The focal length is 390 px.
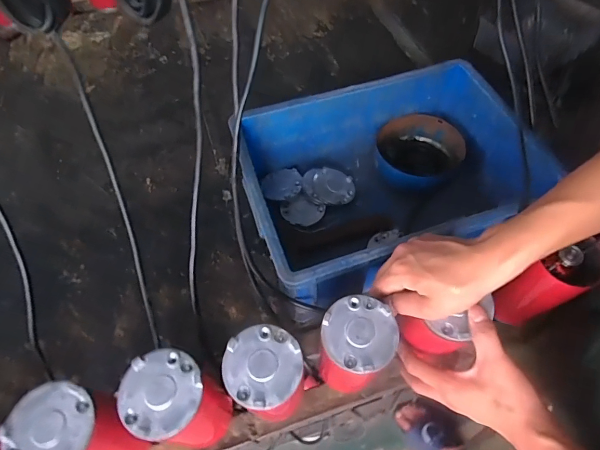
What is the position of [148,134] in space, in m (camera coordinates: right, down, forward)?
(-0.296, -0.178, 0.781)

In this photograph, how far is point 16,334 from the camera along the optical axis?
577mm

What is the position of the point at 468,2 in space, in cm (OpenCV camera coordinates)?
(44.6, -58.8, 103.6)

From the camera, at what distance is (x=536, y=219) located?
34.4 centimetres

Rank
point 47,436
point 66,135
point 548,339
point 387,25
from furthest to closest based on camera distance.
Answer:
point 387,25 > point 66,135 > point 548,339 > point 47,436

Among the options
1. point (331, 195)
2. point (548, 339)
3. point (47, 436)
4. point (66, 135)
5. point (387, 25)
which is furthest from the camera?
point (387, 25)

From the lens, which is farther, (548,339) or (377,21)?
(377,21)

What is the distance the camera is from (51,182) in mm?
722

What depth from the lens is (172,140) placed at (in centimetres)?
78.5

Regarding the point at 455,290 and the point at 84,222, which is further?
the point at 84,222

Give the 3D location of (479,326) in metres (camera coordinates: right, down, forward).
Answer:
(0.172, 0.098, 0.375)

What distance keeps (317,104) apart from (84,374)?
50.5 cm

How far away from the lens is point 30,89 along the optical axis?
890mm

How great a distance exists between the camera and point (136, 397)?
361mm

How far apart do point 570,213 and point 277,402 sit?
305mm

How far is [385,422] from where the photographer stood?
1.200 metres

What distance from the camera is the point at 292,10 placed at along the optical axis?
3.354 ft

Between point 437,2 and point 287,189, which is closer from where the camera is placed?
point 287,189

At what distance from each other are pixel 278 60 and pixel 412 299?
28.17 inches

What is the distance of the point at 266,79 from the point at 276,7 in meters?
0.282

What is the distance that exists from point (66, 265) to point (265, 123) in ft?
1.265

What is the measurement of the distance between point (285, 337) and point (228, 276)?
249 mm

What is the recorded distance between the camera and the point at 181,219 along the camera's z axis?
0.690m
